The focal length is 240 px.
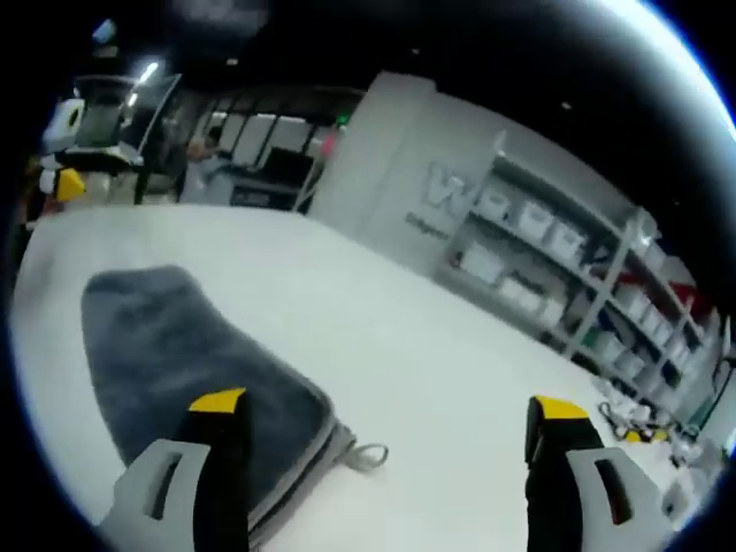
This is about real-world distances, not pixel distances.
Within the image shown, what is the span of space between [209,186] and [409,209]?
208.2cm

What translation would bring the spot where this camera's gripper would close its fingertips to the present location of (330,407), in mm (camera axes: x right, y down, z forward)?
(-56, 51, 62)

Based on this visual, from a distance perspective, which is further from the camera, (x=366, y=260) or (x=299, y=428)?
(x=366, y=260)

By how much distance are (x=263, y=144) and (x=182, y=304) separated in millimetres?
4518

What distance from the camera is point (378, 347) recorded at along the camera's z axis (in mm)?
380

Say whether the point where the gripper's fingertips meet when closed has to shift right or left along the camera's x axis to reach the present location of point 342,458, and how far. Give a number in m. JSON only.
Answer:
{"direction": "left", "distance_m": 0.048}

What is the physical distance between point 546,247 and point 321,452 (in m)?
2.10

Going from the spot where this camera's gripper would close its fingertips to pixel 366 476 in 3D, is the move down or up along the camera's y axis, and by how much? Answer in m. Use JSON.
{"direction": "down", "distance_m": 0.114}

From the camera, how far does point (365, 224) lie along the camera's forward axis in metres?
2.62

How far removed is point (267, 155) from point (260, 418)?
447.5 cm

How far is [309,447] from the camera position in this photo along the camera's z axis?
14.7 centimetres

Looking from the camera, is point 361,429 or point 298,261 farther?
point 298,261

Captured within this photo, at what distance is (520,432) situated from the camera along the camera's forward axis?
28.8cm

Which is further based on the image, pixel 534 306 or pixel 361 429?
pixel 534 306

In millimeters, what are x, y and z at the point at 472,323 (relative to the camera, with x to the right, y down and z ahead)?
(270, 116, 697)

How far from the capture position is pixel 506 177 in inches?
79.79

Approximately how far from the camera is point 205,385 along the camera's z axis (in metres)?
0.15

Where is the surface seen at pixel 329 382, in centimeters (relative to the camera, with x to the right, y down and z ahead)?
(-6.2, 11.4, 26.6)

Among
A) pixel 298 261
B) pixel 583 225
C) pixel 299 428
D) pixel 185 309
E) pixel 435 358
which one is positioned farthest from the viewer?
pixel 583 225

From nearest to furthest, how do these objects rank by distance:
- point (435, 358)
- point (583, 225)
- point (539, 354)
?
1. point (435, 358)
2. point (539, 354)
3. point (583, 225)

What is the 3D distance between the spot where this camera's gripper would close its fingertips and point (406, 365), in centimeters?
24.8

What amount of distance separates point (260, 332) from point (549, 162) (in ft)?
9.56

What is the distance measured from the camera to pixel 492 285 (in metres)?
2.11

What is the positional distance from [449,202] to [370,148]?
1053 mm

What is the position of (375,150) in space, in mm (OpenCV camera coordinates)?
(-77, -1490, 2398)

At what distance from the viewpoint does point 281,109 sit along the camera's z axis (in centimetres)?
321.0

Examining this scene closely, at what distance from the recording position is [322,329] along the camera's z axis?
1.176ft
